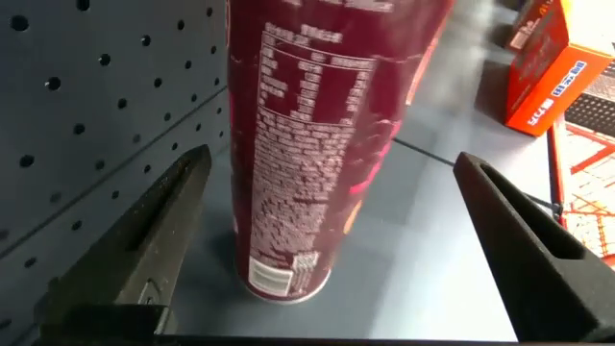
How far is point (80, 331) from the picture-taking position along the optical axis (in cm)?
6.0

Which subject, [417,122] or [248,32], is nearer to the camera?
[248,32]

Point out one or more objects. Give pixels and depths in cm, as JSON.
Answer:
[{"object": "can", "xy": [317, 144], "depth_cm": 9.9}]

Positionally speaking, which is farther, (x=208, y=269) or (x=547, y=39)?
(x=547, y=39)

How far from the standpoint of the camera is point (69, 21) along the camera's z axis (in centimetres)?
12.5

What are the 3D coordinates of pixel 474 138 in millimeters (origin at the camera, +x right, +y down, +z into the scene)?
(183, -42, 343)

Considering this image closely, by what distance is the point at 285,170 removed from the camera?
10.9 cm

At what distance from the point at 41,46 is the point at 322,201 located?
124 millimetres

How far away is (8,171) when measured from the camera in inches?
5.08

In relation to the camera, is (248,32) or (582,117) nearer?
(248,32)

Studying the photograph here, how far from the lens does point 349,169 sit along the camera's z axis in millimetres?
111

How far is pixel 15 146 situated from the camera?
0.13 m

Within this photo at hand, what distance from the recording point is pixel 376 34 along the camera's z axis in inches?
2.90

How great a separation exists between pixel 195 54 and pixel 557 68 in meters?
0.33

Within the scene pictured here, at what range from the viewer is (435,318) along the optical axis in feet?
0.67

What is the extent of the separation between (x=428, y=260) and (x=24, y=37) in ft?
0.83

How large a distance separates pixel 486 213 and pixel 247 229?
3.91 inches

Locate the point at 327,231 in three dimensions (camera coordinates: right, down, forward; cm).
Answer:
(0.9, 2.4, 14.0)
